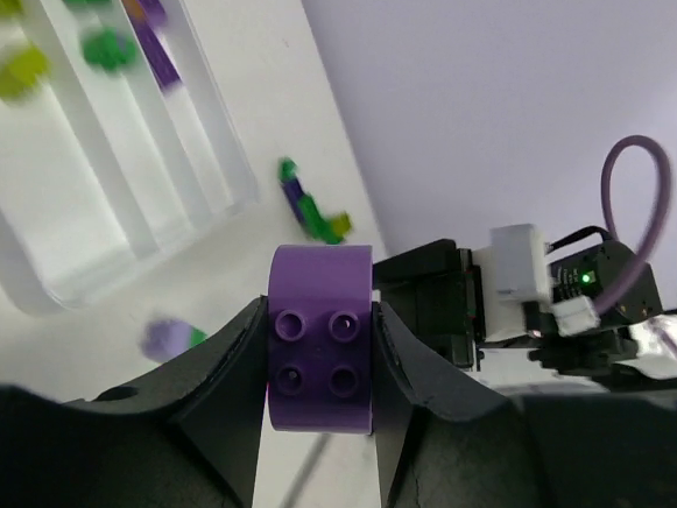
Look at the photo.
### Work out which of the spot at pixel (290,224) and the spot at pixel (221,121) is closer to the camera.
The spot at pixel (221,121)

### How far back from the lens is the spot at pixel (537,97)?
786 mm

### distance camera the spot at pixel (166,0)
471 mm

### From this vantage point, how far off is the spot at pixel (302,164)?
707 mm

